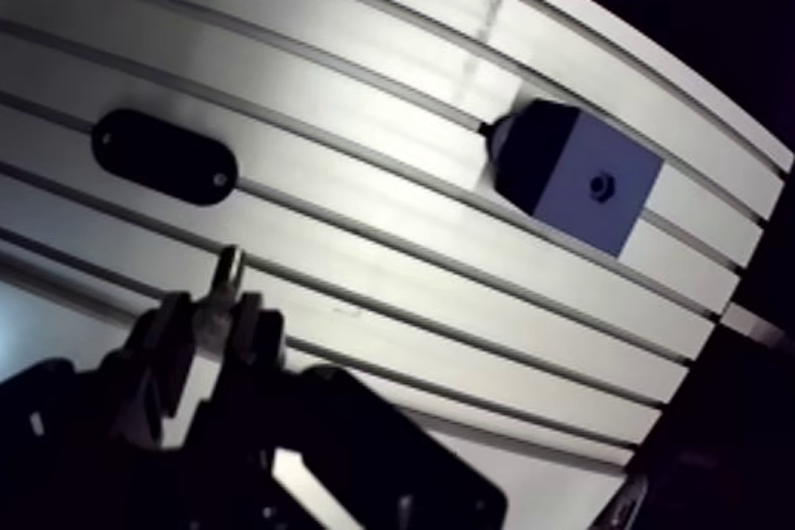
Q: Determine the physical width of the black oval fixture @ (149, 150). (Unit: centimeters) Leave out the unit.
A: 4.4
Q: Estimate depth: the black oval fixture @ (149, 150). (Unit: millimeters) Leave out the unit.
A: 368
